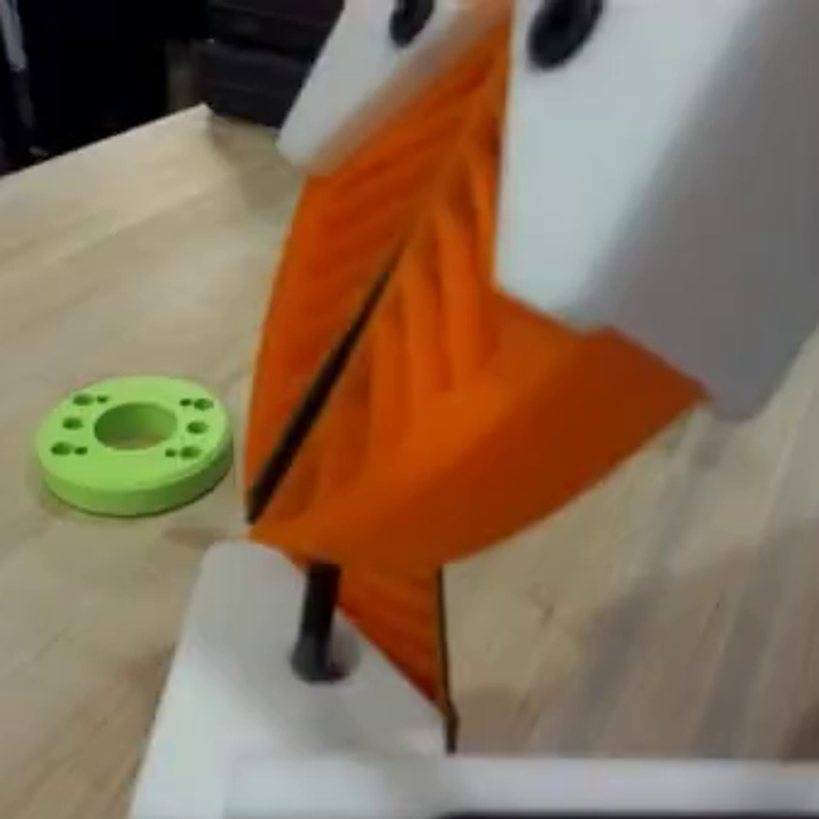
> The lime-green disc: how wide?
8.5 centimetres.
